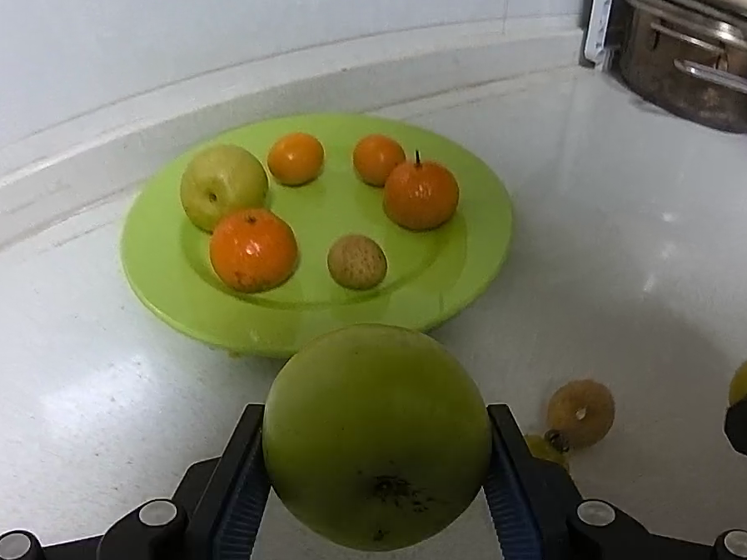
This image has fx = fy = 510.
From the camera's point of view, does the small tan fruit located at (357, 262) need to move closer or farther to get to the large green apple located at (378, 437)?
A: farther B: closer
B
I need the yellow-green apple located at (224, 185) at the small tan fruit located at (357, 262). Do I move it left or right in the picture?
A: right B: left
A
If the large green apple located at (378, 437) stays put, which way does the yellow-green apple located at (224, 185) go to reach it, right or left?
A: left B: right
B
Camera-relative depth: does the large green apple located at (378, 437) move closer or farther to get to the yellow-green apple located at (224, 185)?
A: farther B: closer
A
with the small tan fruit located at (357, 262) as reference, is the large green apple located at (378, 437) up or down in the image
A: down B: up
A
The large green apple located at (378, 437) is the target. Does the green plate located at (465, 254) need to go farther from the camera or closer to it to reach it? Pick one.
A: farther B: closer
B
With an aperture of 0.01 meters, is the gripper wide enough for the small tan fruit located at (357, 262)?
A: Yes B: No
B
